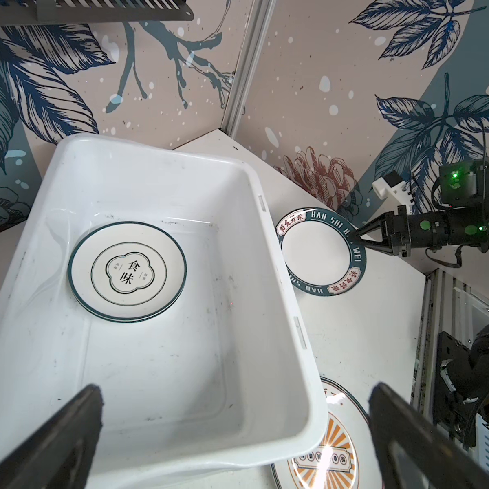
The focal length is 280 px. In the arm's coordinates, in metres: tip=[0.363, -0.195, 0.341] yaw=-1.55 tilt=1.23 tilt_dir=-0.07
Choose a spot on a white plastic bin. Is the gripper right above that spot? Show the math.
White plastic bin: at (205, 375)
Where the gripper would land: (173, 466)
Gap right in the image ≈ 0.044 m
Gap up in the image ≈ 0.115 m
Image right, in the arm's axes = (cos(yaw), sin(yaw)) = (cos(-1.55), sin(-1.55)) = (0.021, -1.000)
Image up, in the arm's axes = (-sin(yaw), cos(yaw)) = (1.000, 0.021)
Move = gap right × image right + gap up × image up = 0.044 × (0.021, -1.000) + 0.115 × (1.000, 0.021) = (0.116, -0.042) m
Target = tip + move = (0.363, -0.195) + (0.116, -0.042) = (0.479, -0.237) m
Length of the move = √(0.116² + (-0.042)²) = 0.123 m
Lined up (within 0.02 m)? 0.123 ≥ 0.02, so no
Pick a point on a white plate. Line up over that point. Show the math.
White plate: at (126, 265)
Where the gripper would land: (173, 466)
Gap right in the image ≈ -0.104 m
Gap up in the image ≈ 0.262 m
Image right, in the arm's axes = (cos(yaw), sin(yaw)) = (cos(-1.55), sin(-1.55)) = (0.021, -1.000)
Image up, in the arm's axes = (-sin(yaw), cos(yaw)) = (1.000, 0.021)
Move = gap right × image right + gap up × image up = -0.104 × (0.021, -1.000) + 0.262 × (1.000, 0.021) = (0.260, 0.110) m
Target = tip + move = (0.363, -0.195) + (0.260, 0.110) = (0.623, -0.085) m
Length of the move = √(0.260² + 0.110²) = 0.282 m
Lined up before the move (within 0.02 m)? 0.282 ≥ 0.02, so no
